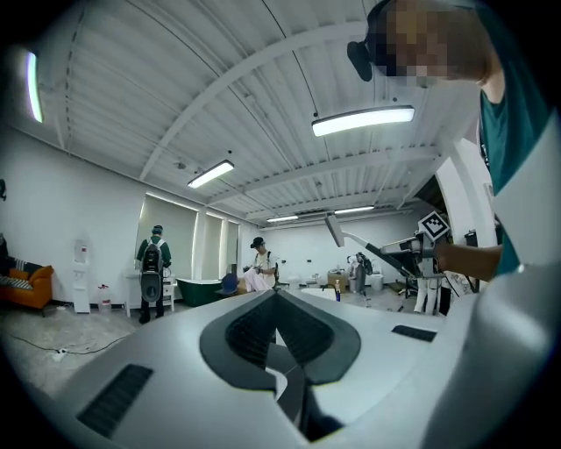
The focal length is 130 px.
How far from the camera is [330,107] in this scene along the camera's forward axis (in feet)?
3.932

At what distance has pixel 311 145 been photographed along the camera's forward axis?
184.1 cm

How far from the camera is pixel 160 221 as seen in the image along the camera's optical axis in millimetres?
2589

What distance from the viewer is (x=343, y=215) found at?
4.748 metres

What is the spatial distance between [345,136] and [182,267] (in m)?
4.484

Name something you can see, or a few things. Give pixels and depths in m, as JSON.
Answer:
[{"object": "squeegee", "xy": [336, 231], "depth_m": 0.369}]

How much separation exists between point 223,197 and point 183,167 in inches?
63.66

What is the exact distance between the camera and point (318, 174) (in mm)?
2279

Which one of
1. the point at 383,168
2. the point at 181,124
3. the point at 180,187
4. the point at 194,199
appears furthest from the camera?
the point at 194,199

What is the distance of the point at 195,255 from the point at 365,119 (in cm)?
438.0

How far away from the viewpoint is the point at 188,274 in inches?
122.22

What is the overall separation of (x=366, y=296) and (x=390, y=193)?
298.3 cm

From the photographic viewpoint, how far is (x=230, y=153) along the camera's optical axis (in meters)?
1.977

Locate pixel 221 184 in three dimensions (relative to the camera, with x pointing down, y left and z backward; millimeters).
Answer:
(-938, 1343, -2924)

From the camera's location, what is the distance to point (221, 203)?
4.041 metres

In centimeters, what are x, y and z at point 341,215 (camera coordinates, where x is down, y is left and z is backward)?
(-34.3, -241.2, -478.2)

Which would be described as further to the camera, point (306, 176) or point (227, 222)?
point (227, 222)

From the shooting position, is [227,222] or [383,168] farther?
[227,222]
